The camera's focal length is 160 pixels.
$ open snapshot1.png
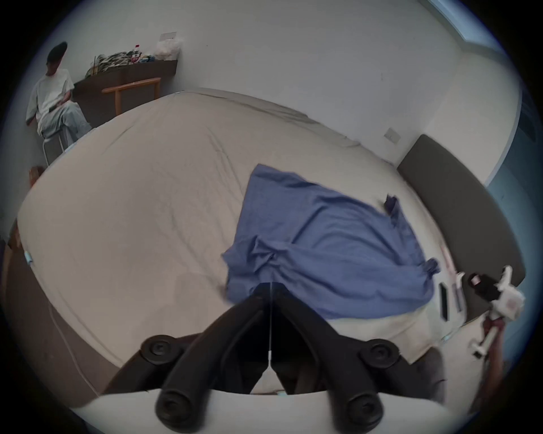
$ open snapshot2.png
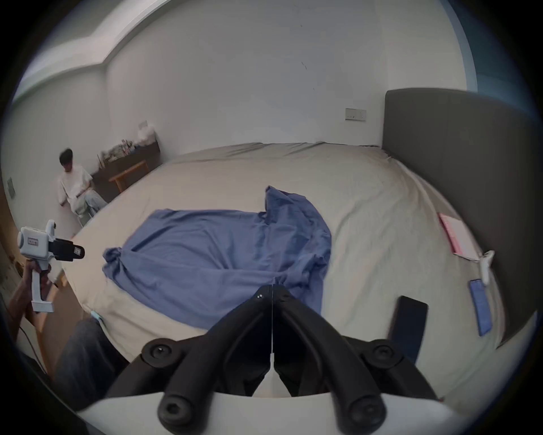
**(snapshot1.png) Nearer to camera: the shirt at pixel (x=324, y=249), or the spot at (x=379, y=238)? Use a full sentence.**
Comparing how far the shirt at pixel (x=324, y=249) and the spot at (x=379, y=238) are from the camera, the nearer is the shirt at pixel (x=324, y=249).

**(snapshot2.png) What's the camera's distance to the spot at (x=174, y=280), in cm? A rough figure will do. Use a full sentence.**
The spot at (x=174, y=280) is at a depth of 30 centimeters.

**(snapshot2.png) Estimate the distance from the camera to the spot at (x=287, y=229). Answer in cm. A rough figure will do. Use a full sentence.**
Looking through the camera, the spot at (x=287, y=229) is about 38 centimeters away.

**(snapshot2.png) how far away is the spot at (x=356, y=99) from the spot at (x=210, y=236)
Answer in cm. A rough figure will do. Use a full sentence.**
The actual distance between the spot at (x=210, y=236) and the spot at (x=356, y=99) is close to 138 centimeters.

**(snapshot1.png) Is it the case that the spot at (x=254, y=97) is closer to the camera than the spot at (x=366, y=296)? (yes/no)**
no

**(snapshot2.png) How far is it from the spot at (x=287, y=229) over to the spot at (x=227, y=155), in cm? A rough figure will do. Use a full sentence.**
As the crow flies, the spot at (x=287, y=229) to the spot at (x=227, y=155) is 94 centimeters.

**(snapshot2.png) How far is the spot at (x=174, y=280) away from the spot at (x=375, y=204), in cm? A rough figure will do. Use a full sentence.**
The real-world distance between the spot at (x=174, y=280) and the spot at (x=375, y=204) is approximately 61 centimeters.

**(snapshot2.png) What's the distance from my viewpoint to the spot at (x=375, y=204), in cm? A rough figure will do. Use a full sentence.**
Seen from the camera, the spot at (x=375, y=204) lies at a depth of 46 centimeters.

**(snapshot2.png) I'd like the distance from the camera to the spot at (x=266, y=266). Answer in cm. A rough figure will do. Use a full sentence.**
From the lens, the spot at (x=266, y=266) is about 32 centimeters away.

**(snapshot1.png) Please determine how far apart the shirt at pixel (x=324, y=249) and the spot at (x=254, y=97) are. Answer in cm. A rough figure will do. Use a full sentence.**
The shirt at pixel (x=324, y=249) and the spot at (x=254, y=97) are 125 centimeters apart.

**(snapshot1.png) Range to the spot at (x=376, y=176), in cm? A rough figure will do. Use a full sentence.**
The spot at (x=376, y=176) sits 75 centimeters from the camera.

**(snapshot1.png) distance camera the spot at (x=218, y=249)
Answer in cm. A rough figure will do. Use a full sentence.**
Measured from the camera, the spot at (x=218, y=249) is 23 centimeters away.

